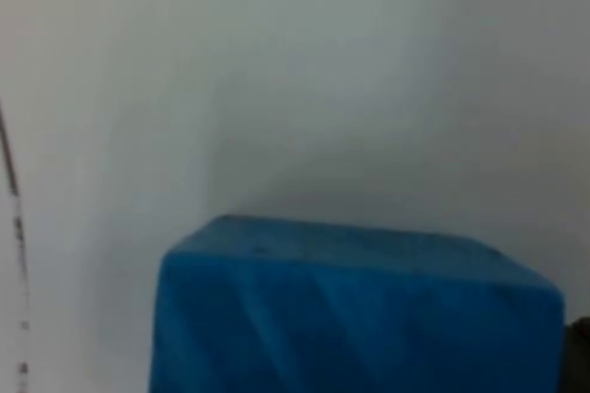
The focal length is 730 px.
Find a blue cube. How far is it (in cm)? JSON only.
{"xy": [353, 335], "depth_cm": 8.8}
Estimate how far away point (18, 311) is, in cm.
13.9
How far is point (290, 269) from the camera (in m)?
0.089
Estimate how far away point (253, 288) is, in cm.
8.9
